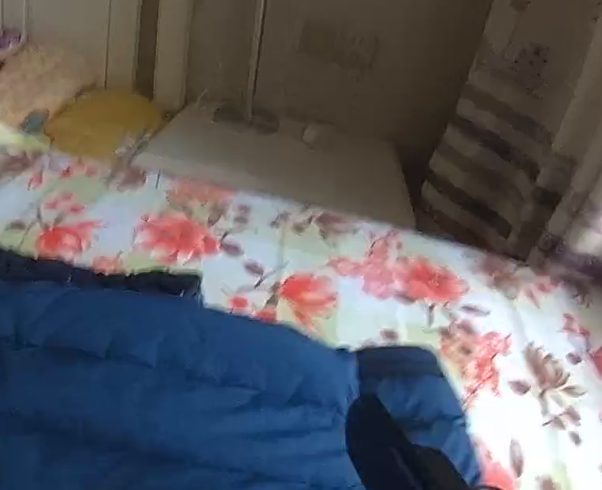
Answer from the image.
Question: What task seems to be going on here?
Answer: It looks like a quilted item is being handled or folded on a bed.

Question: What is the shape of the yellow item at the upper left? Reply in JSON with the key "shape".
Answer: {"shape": "rounded"}

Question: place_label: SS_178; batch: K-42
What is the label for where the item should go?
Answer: SS_178

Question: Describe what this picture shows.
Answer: A puffy blue quilted item lies on a flower-patterned cloth, with a pale flat surface, a yellow item and a striped fabric in the background.

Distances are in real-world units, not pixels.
Question: The spot at (216,323) from the spot at (187,48), distance? Answer in a sentence.
Answer: As the crow flies, the spot at (216,323) to the spot at (187,48) is 994mm.

